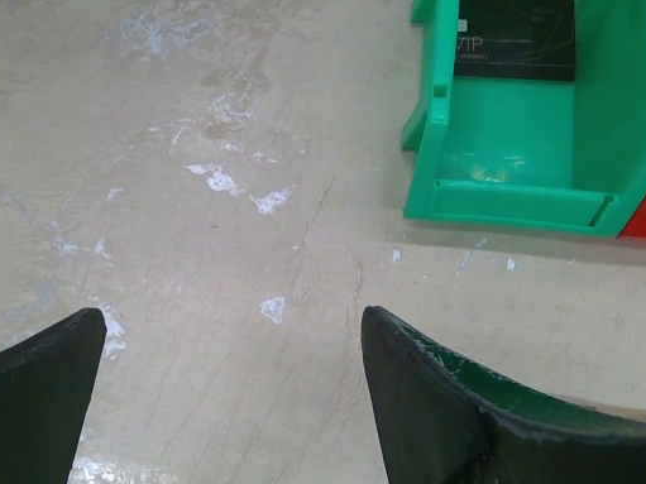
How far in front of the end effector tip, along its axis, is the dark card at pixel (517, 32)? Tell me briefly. Estimated 9.2 in.
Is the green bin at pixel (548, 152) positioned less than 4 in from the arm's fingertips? no
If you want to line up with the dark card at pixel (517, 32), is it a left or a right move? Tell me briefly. Pretty sure it's right.
